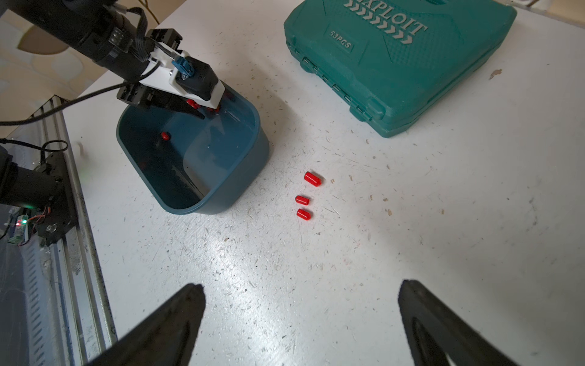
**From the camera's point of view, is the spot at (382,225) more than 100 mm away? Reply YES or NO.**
YES

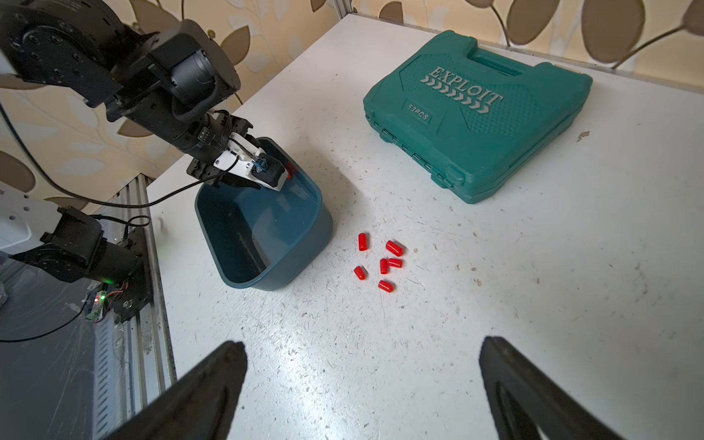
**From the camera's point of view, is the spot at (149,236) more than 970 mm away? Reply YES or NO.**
NO

